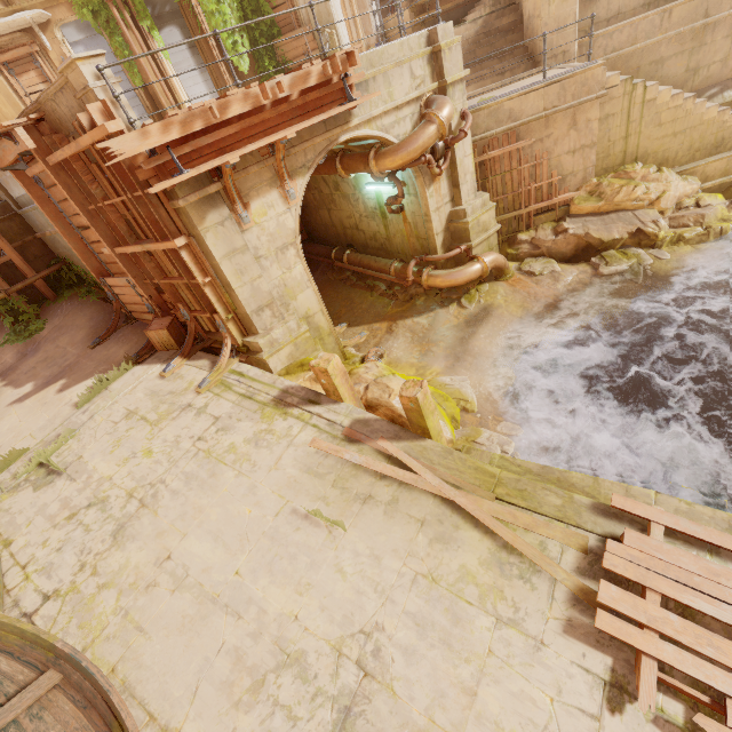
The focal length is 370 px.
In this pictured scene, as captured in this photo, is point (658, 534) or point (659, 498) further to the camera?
point (659, 498)

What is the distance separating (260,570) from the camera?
5121mm

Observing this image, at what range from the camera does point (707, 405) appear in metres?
7.49

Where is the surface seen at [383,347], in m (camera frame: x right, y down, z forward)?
(0.52, -0.56, 10.80)

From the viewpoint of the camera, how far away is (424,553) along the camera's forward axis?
4.97 m

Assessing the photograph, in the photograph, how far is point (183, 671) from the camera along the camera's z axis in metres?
4.40

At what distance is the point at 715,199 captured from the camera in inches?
437

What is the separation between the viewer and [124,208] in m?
7.41

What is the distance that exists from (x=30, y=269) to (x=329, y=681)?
13424mm

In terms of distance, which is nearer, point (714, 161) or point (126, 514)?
point (126, 514)

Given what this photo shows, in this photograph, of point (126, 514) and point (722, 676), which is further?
point (126, 514)

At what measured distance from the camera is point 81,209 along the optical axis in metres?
7.68

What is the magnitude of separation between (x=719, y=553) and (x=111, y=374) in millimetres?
11156

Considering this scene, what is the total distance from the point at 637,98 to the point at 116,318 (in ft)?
51.1

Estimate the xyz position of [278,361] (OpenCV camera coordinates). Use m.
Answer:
(-1.99, -0.09, 8.34)

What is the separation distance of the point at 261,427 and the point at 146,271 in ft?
15.7

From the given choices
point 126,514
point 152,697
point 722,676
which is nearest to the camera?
point 722,676

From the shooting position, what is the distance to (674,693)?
3.70 m

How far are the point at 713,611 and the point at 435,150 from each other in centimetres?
986

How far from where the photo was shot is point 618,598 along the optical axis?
13.5ft

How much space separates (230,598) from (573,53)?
16142 millimetres

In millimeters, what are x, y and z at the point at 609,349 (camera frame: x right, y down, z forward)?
(6117, -417, 9211)

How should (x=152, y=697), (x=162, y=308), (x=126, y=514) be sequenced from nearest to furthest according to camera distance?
(x=152, y=697)
(x=126, y=514)
(x=162, y=308)
